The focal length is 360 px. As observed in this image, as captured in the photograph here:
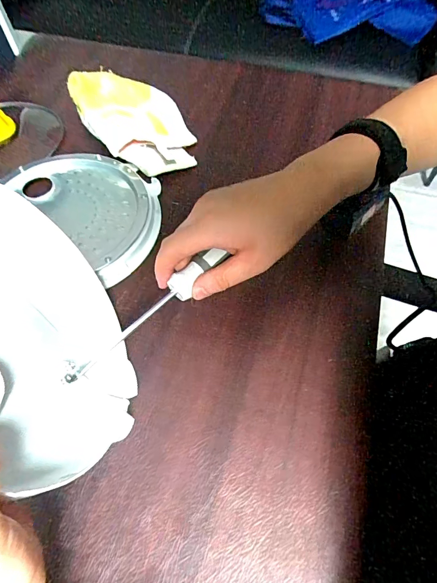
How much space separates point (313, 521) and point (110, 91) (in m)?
0.476

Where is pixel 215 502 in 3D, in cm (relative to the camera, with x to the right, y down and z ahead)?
(-0.2, 15.4, 26.6)

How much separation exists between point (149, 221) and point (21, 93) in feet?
1.481

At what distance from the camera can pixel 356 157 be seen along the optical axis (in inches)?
11.25

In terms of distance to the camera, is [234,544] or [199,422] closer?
[234,544]

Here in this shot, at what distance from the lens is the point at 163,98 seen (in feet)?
1.576

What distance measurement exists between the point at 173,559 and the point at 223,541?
3.6 cm

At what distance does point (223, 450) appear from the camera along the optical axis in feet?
0.934

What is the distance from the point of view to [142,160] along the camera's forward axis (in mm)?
432

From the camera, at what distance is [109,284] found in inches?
14.15

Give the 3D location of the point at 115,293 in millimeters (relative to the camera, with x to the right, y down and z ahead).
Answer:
(-101, 2, 357)

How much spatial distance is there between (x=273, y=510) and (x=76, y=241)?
0.305 meters

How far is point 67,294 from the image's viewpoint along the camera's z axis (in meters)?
0.305

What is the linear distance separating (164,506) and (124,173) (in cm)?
34.4

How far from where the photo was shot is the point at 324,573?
0.245 m

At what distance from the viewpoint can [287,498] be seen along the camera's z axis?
0.267 m

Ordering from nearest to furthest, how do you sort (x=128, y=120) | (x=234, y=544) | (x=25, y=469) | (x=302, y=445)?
1. (x=25, y=469)
2. (x=234, y=544)
3. (x=302, y=445)
4. (x=128, y=120)

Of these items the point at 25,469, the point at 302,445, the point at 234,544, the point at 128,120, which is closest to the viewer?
the point at 25,469

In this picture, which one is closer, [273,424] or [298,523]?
[298,523]

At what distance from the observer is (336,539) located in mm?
255

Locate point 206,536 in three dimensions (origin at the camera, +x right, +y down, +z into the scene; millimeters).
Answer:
(-9, 172, 255)

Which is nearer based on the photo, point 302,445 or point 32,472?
point 32,472

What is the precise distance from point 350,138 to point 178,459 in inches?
11.33
